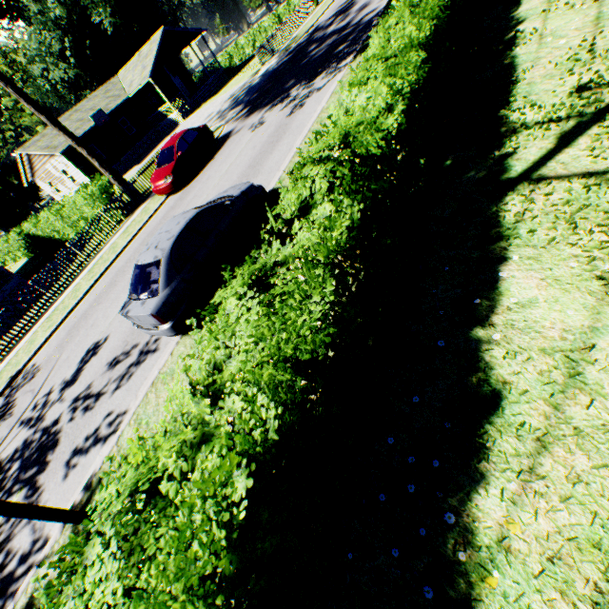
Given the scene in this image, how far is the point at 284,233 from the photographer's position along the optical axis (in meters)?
3.70

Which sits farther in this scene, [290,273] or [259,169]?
[259,169]

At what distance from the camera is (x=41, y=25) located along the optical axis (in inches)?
1559

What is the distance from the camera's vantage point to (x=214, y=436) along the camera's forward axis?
7.80ft

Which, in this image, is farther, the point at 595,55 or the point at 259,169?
the point at 259,169

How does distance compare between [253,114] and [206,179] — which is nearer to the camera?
[206,179]

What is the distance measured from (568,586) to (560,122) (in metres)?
6.34

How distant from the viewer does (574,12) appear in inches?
271

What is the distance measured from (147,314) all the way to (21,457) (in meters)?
5.56

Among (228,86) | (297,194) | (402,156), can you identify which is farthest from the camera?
(228,86)

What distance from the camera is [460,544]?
2.72m

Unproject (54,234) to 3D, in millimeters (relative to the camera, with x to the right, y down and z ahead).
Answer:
(-19316, -5408, 23547)

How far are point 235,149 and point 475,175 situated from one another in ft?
41.1

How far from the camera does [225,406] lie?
2494 millimetres

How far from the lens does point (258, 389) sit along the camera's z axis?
2.46m

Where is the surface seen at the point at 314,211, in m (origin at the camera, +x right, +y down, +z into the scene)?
(0.12, -1.08, 3.55)

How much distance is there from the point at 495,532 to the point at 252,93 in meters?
25.8

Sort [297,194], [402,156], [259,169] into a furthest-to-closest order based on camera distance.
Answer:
[259,169]
[402,156]
[297,194]

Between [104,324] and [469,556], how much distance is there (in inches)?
434

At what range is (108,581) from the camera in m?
1.99

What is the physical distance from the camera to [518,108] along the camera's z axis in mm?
5836

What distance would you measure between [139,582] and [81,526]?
453cm

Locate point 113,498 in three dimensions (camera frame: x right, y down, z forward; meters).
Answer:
(-1.53, 1.55, 2.44)
